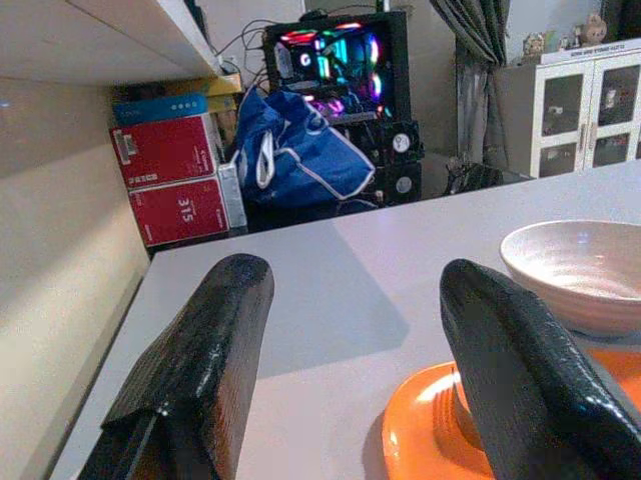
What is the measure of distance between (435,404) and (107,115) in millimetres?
665

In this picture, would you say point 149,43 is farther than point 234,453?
Yes

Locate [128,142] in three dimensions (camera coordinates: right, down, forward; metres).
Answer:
(-0.324, -0.160, 0.671)

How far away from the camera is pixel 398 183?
105.3 cm

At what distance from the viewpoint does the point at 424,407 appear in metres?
0.282

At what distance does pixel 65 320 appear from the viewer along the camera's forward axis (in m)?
0.409

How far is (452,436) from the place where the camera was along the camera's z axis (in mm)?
262

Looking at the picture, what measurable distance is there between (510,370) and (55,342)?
0.431 metres

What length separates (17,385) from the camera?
31.8cm

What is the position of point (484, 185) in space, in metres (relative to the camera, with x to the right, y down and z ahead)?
(0.353, -0.119, 0.899)

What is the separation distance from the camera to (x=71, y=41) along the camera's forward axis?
263mm

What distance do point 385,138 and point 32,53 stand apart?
0.822 metres

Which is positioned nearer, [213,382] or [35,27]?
[213,382]

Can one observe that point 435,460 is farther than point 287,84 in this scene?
No

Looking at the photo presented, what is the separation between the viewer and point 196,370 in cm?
6.1

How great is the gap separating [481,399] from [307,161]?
2.473 feet

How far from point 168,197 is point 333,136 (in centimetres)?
35.0

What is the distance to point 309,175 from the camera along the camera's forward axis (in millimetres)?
804

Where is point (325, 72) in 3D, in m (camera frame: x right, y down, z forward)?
(0.001, -0.503, 1.224)

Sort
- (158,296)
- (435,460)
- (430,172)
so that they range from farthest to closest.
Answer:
1. (430,172)
2. (158,296)
3. (435,460)

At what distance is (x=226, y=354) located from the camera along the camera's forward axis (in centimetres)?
6.6

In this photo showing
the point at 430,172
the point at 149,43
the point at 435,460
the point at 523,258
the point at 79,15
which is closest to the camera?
the point at 79,15

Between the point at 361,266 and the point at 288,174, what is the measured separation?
329mm
